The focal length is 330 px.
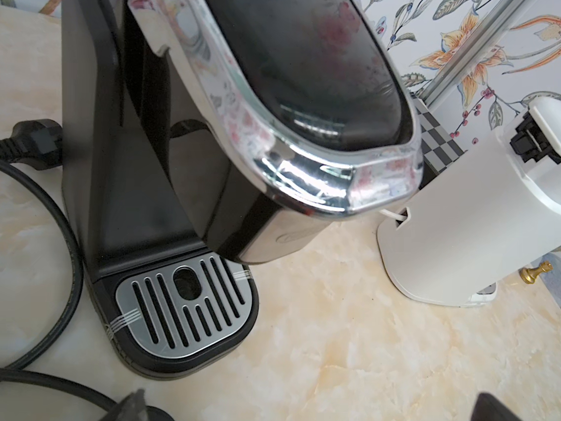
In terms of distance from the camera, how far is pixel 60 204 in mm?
296

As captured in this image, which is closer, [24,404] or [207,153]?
[207,153]

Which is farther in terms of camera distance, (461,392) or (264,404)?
(461,392)

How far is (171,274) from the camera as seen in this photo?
0.899ft

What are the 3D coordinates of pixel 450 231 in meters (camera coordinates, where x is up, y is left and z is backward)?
(-0.022, -0.186, -0.346)

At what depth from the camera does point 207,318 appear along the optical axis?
0.874 feet

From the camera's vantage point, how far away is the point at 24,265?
0.259 m

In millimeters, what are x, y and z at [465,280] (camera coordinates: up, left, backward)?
(-79, -221, -374)

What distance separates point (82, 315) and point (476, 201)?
0.359 m

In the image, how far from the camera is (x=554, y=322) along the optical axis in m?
0.526

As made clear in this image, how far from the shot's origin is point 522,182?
0.929 ft

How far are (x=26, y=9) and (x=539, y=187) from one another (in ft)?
1.894

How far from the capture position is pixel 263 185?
0.314ft

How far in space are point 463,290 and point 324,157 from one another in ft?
1.238

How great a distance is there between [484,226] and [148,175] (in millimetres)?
308

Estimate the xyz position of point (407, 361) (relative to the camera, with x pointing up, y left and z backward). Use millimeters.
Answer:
(-158, -142, -353)

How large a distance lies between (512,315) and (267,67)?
56.6 cm

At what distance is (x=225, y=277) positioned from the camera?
0.293 meters

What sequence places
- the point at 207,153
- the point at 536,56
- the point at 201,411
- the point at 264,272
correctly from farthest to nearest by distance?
the point at 536,56
the point at 264,272
the point at 201,411
the point at 207,153

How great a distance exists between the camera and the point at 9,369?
0.217m

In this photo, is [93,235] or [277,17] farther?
[93,235]

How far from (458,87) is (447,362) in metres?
0.654

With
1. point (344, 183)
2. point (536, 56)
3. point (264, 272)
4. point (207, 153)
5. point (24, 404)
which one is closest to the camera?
point (344, 183)
